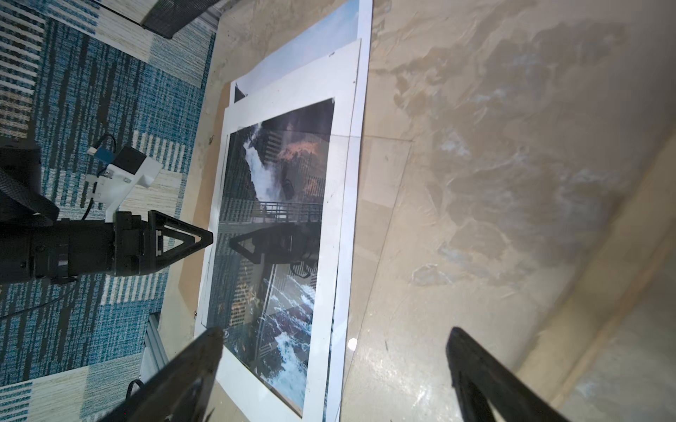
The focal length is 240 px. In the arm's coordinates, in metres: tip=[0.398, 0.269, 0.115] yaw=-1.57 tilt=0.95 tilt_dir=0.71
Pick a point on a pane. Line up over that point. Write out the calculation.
Pane: pixel (264, 280)
Where the gripper would land: (426, 306)
Error right in the picture ≈ -0.197 m
Error up in the picture ≈ 0.007 m
Picture right, in the arm's axes = (cos(yaw), sin(yaw)) = (cos(-1.57), sin(-1.57)) = (0.001, -1.000)
Picture up, in the arm's axes = (-sin(yaw), cos(yaw)) = (1.000, 0.001)
Move = error right × picture right + error up × picture up = -0.197 × (0.001, -1.000) + 0.007 × (1.000, 0.001) = (0.007, 0.197) m
Target = tip + move = (0.398, 0.269) + (0.007, 0.197) = (0.405, 0.466) m
Length of the move = √(0.007² + 0.197²) = 0.197 m
Already lined up (within 0.02 m)? 0.197 ≥ 0.02, so no
